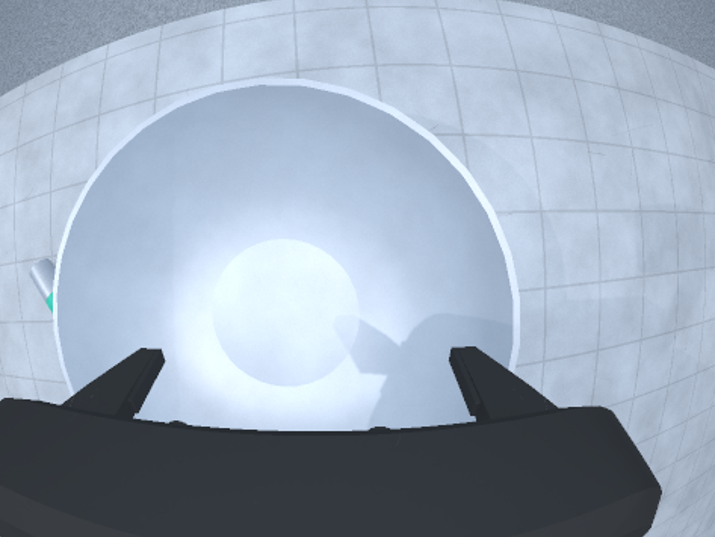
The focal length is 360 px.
**Question:** What distance is the bowl at (x=286, y=263) from the camera at?
**Answer:** 18.1cm

**Question:** Find the distance between the surface at (x=504, y=248) and the camera.
**Answer:** 12.2cm

**Question:** From where this photo was taken, how far away is the surface at (x=567, y=204)?
**Answer:** 18.9cm

